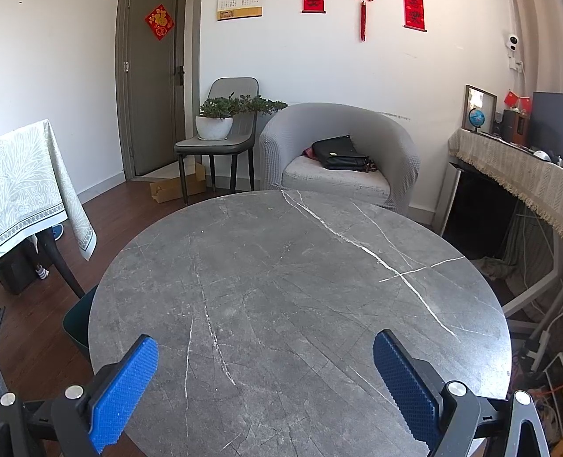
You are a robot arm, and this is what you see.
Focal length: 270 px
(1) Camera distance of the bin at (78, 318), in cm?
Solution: About 49.7 centimeters.
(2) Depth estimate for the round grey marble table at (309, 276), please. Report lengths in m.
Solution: About 0.282 meters.
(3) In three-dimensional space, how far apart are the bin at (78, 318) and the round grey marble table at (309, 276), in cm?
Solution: About 59.0 centimeters.
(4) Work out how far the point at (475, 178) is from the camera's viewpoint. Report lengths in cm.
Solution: About 120.9 centimeters.
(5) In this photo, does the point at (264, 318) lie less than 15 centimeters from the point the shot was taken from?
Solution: Nope.
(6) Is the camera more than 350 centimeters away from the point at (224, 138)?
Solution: Nope.
